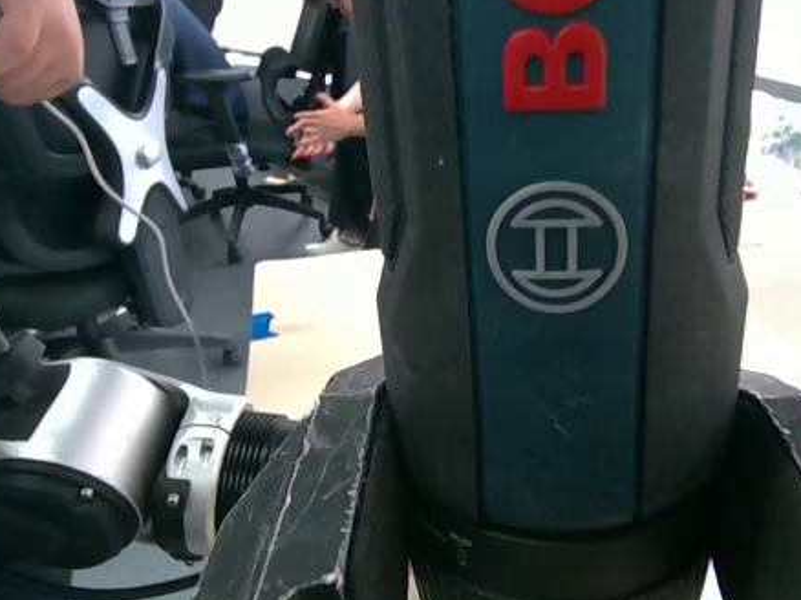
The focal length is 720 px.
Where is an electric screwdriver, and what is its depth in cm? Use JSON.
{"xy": [560, 17], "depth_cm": 5.6}
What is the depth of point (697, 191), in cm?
6.0
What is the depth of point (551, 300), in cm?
6.2
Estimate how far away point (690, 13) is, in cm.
5.6
